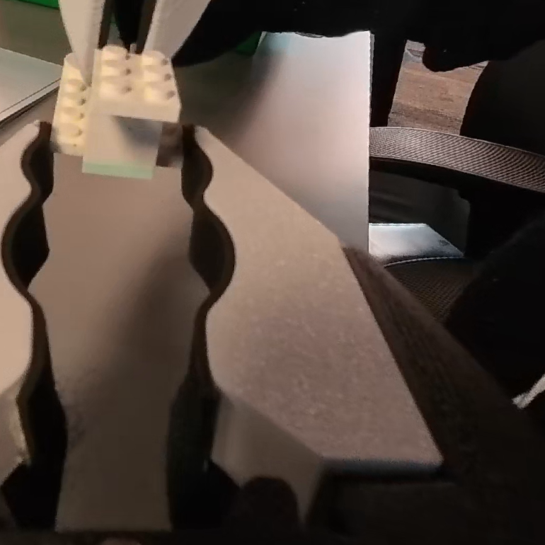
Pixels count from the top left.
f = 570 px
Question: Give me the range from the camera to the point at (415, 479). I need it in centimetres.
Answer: About 7.2 centimetres.

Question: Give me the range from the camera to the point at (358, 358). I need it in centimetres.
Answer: About 8.3 centimetres.

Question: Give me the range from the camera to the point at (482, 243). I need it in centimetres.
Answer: About 67.5 centimetres.

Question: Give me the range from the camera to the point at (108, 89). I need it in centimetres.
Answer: About 9.6 centimetres.

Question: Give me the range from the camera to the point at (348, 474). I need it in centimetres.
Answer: About 7.1 centimetres.

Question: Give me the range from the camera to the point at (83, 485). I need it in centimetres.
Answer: About 17.3 centimetres.

